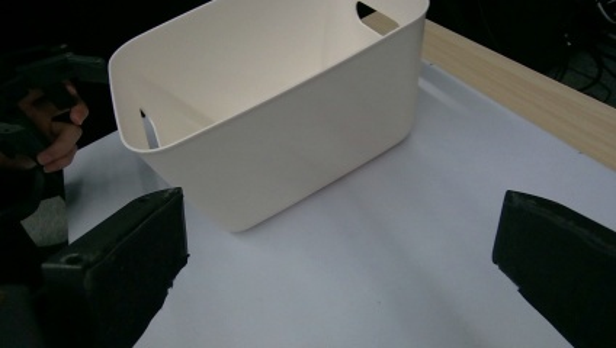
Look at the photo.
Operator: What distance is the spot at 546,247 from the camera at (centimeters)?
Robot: 6.7cm
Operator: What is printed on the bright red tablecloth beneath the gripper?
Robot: The surface is white, not red, and appears plain.
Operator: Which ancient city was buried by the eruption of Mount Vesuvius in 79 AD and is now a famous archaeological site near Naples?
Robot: The city was Pompeii.
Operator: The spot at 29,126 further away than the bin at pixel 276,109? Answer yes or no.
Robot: yes
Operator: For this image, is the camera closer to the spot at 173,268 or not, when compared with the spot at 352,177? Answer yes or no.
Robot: yes
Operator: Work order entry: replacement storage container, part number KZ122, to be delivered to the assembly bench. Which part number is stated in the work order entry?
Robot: The part number stated in the work order entry is KZ122.
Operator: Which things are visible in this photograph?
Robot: A cream bin, a white-topped table, black gripper jaws, a hand and some cables.
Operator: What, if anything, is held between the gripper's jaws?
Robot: Nothing; the jaws are open and empty.
